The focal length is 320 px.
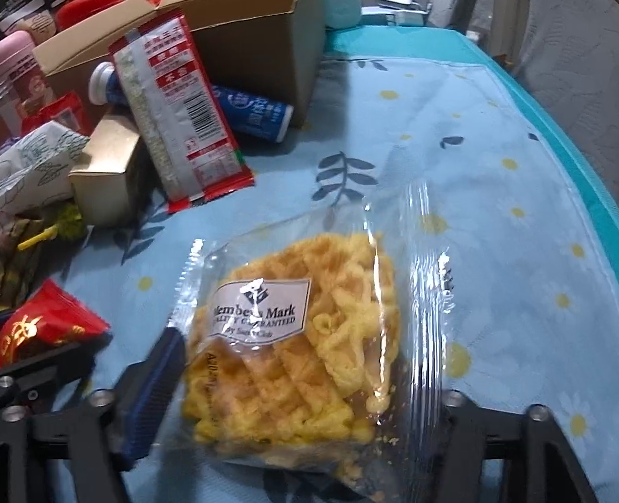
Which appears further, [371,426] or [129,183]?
[129,183]

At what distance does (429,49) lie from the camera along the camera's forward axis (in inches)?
13.23

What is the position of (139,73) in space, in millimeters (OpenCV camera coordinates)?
(-105, -114, 163)

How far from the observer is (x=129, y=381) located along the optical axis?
3.02 inches

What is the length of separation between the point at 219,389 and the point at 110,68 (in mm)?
218

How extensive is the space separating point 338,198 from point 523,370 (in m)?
0.129

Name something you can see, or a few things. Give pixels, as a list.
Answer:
- clear-wrapped yellow waffle (299,355)

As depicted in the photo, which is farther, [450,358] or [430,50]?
[430,50]

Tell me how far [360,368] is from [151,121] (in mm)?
181

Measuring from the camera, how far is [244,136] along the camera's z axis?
226mm

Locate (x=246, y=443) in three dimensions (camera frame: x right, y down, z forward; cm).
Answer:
(-1.7, 5.7, 8.2)

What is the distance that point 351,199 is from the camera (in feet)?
0.584

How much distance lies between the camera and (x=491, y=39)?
133.4cm

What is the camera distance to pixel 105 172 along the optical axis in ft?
0.489

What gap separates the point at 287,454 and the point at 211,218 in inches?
5.33

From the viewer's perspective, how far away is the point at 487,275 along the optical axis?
138 millimetres

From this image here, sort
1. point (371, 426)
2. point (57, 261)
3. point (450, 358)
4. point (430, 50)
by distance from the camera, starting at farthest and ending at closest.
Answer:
point (430, 50) → point (57, 261) → point (450, 358) → point (371, 426)

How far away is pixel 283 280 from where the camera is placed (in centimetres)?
10.7
